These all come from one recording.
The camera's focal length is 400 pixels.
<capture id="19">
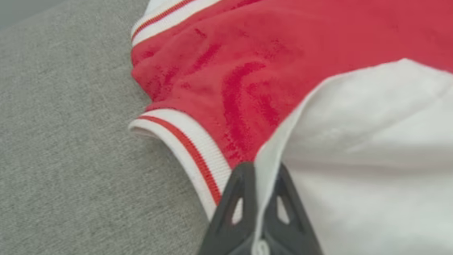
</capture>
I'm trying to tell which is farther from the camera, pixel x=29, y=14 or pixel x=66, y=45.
Pixel x=29, y=14
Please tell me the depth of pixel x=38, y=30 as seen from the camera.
27.7 cm
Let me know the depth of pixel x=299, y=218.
8.4 cm
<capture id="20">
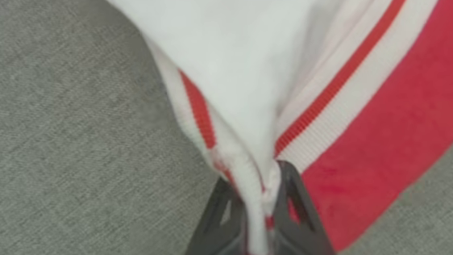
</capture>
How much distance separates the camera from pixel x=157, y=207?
15.2 cm
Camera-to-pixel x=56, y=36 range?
15.9 cm
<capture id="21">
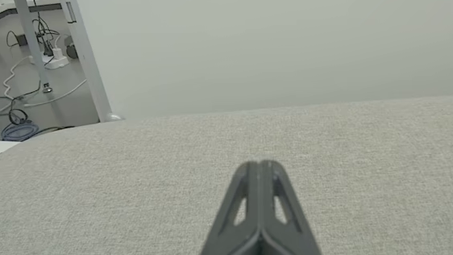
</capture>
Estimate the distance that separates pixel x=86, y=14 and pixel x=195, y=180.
46.3 cm
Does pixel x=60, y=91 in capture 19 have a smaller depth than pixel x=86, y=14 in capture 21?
Yes
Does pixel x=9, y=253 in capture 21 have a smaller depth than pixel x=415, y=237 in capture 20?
No
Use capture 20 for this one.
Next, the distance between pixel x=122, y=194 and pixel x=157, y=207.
1.4 cm
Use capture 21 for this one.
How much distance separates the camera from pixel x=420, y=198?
28.3 cm
